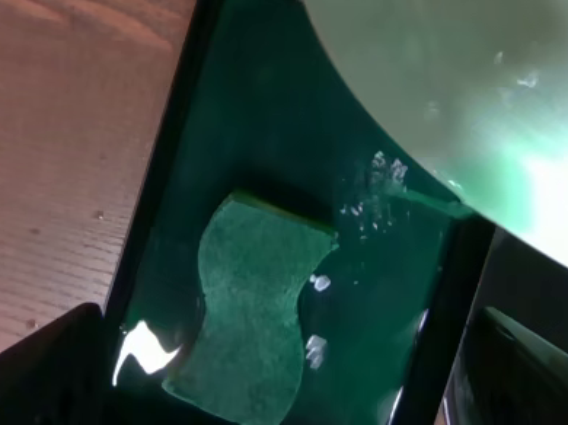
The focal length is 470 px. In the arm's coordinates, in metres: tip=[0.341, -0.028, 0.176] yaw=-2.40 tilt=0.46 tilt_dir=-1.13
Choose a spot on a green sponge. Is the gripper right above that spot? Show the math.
Green sponge: at (262, 245)
Going straight down, the gripper lands at: (242, 221)
Error right in the picture ≈ 0.010 m
Error up in the picture ≈ -0.012 m
Picture right, in the arm's axes = (cos(yaw), sin(yaw)) = (cos(-2.40), sin(-2.40)) = (-0.737, -0.675)
Picture up, in the arm's axes = (-sin(yaw), cos(yaw)) = (0.675, -0.737)
Move = error right × picture right + error up × picture up = 0.010 × (-0.737, -0.675) + (-0.012) × (0.675, -0.737) = (-0.015, 0.002) m
Target = tip + move = (0.341, -0.028) + (-0.015, 0.002) = (0.326, -0.026) m
Length of the move = √((-0.015)² + 0.002²) = 0.015 m
Lined up (within 0.02 m)? 0.015 < 0.02, so yes
